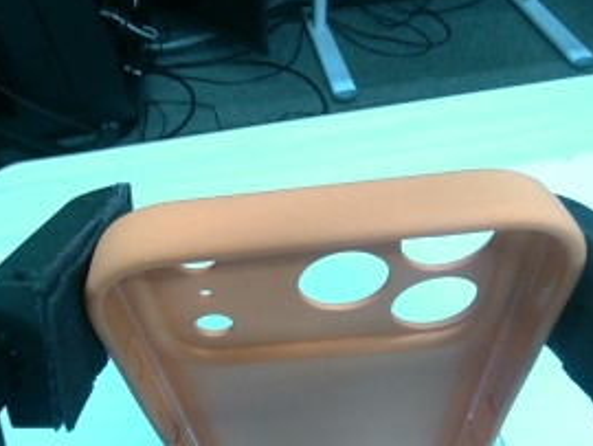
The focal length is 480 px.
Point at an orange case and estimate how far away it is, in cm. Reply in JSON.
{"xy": [319, 374], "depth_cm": 9.8}
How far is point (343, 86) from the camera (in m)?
1.41
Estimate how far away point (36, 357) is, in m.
0.07
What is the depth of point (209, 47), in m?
1.63
